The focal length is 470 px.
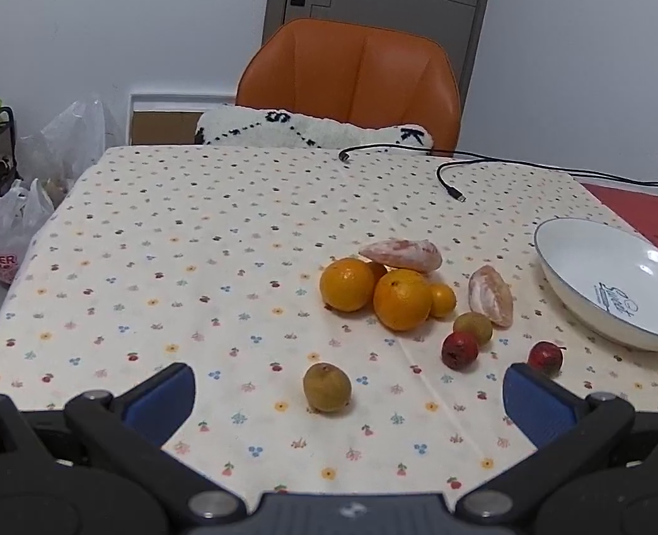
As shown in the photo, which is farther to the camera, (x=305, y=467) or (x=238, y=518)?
(x=305, y=467)

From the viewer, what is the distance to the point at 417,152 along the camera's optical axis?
2.227 ft

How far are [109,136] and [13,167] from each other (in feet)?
1.465

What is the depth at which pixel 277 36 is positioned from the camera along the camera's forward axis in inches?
36.77

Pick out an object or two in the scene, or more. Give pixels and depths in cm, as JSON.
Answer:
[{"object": "orange chair", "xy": [351, 84], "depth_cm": 98.1}, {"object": "white plate", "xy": [626, 284], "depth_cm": 41.1}]

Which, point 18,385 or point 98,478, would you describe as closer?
point 98,478

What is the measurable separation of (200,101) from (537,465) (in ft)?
5.912

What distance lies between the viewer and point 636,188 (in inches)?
40.81

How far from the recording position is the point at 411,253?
1.056 ft

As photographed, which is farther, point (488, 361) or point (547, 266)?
point (547, 266)

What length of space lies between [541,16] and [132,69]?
1.496m

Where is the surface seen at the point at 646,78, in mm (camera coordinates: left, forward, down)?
(-836, 959, -498)

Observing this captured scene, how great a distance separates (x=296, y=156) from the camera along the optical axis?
591mm

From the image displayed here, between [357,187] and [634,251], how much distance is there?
1.061ft

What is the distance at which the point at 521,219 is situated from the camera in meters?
0.520

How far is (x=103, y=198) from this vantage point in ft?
1.414

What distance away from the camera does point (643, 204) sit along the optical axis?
67.8 centimetres

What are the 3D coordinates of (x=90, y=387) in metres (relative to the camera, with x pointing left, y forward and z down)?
(0.137, 0.239, 0.069)
